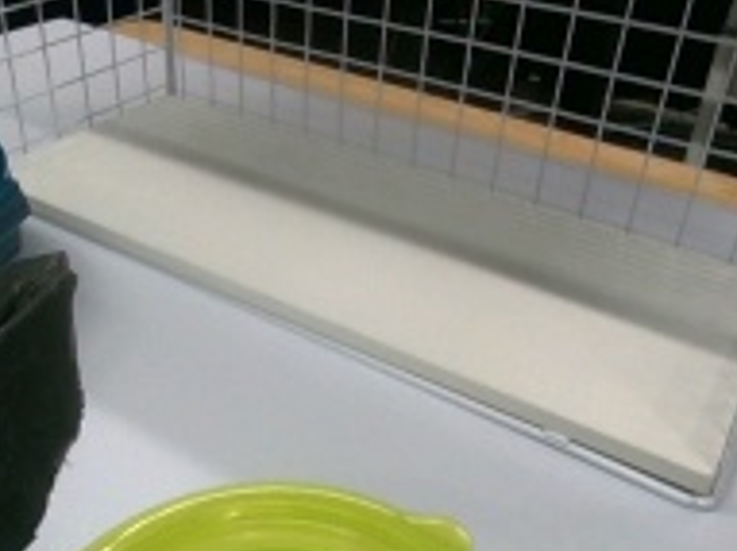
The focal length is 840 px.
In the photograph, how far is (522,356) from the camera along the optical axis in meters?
0.349

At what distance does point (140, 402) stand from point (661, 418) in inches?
7.91

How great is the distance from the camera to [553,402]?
0.326 meters

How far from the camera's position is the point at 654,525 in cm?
29.6

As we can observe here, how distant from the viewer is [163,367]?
0.347 metres

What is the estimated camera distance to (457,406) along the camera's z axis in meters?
0.340

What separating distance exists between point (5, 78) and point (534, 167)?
0.389 metres

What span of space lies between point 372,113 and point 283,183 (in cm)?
13.6

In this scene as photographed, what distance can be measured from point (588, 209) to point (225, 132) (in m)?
0.221

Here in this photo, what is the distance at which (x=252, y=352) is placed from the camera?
359mm

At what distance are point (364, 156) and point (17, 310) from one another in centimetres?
42.5

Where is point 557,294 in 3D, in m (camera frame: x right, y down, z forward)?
(0.086, 0.009, 0.388)

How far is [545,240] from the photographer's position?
42.7cm

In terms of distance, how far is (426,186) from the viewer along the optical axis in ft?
1.543

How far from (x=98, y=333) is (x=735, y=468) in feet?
0.854

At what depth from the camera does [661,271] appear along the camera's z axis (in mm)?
410

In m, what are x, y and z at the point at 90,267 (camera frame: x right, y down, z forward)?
(-0.136, -0.004, 0.405)

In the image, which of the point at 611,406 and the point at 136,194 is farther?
the point at 136,194

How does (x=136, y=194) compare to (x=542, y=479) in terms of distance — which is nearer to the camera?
(x=542, y=479)

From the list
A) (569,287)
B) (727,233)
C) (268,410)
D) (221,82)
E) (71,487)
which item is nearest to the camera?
(71,487)

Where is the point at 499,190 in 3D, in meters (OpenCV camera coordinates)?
(0.073, -0.047, 0.470)

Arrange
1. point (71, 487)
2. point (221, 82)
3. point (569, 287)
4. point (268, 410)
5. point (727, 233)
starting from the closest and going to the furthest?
point (71, 487) → point (268, 410) → point (569, 287) → point (727, 233) → point (221, 82)

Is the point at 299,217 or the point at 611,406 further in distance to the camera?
the point at 299,217
